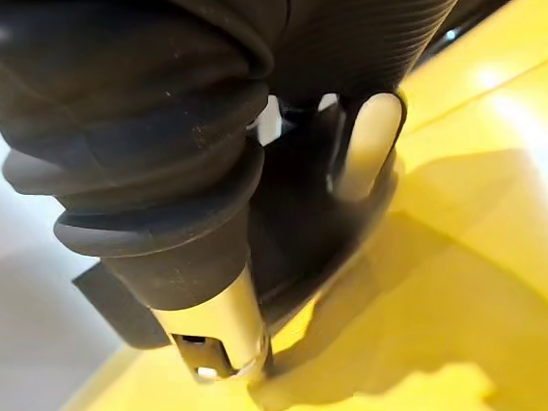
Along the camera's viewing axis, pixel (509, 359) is 11cm out.
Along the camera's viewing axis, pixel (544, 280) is 12cm out.
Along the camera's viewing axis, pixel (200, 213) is 6cm out.
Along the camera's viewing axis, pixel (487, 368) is 11cm out.
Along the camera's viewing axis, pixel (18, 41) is 4cm out.
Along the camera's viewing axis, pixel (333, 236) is 13cm out.
